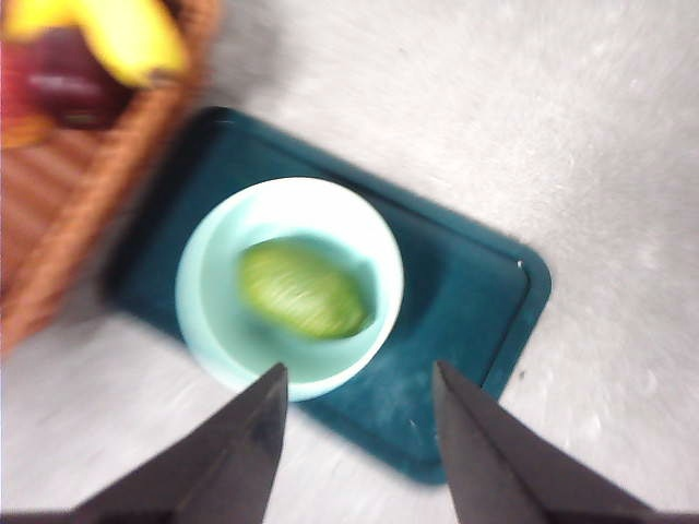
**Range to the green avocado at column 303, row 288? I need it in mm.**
272 millimeters.

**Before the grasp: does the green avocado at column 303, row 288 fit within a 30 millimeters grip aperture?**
No.

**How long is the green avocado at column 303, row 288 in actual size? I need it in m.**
0.080 meters.

